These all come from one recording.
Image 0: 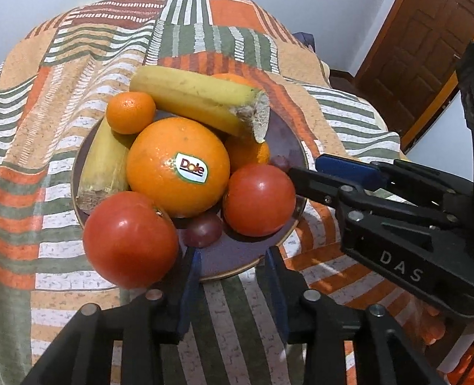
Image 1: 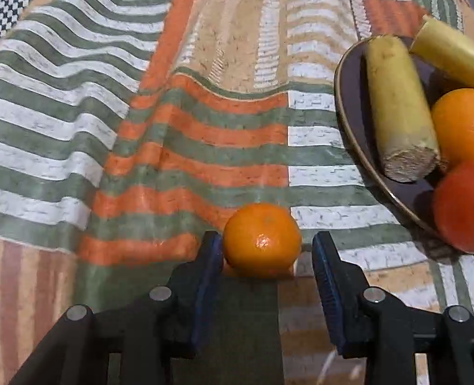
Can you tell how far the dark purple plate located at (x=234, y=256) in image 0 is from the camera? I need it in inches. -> 5.3 inches
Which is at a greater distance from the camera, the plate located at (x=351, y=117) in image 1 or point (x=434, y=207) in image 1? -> The plate located at (x=351, y=117) in image 1
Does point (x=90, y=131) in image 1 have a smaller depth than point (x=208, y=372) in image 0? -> No
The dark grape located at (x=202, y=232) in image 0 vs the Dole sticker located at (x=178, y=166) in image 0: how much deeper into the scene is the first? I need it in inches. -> 0.9 inches
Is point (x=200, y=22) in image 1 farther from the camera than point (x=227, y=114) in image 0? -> Yes
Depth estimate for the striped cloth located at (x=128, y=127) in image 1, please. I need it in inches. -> 6.2 inches
